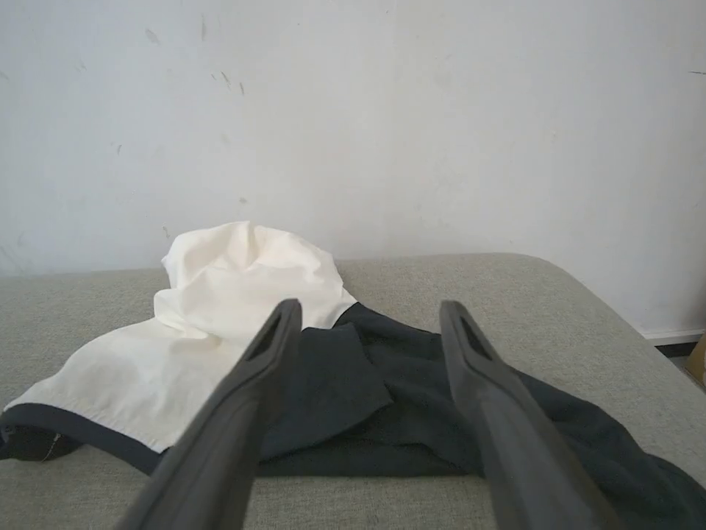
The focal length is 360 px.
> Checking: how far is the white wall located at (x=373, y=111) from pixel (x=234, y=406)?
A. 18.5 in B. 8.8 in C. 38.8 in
A.
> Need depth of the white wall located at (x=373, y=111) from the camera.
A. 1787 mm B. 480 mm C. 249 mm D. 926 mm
B.
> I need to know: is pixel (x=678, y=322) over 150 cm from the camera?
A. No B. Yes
A.
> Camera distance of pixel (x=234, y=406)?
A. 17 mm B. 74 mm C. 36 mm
B.
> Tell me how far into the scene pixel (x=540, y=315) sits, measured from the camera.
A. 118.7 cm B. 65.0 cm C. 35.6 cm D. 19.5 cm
C.
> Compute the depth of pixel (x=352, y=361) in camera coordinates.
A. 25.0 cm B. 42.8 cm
A.
